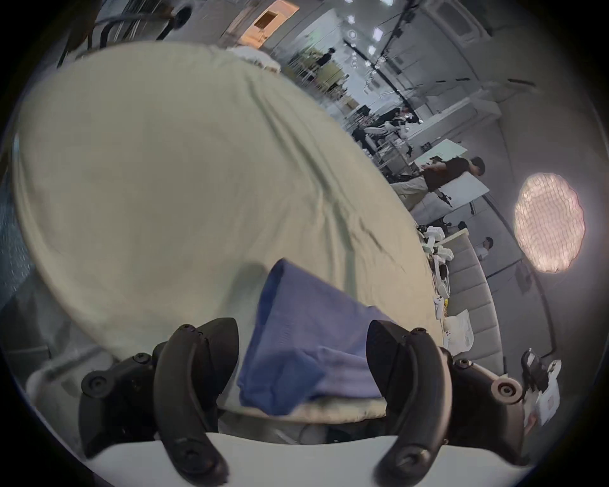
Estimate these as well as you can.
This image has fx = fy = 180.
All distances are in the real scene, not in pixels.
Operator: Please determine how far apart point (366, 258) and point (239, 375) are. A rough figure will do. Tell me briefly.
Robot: 0.27 m or so.
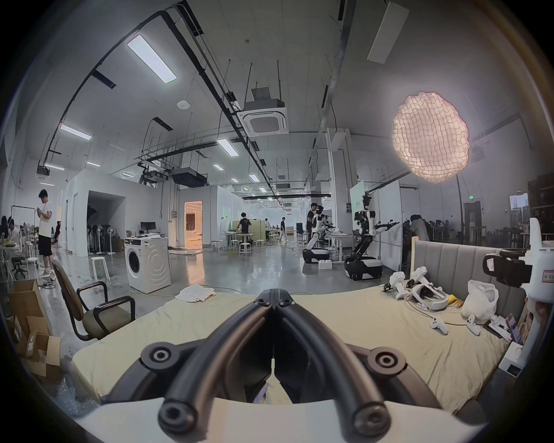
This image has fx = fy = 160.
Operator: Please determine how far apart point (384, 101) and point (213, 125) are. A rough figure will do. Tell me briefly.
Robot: 6.41 m or so.
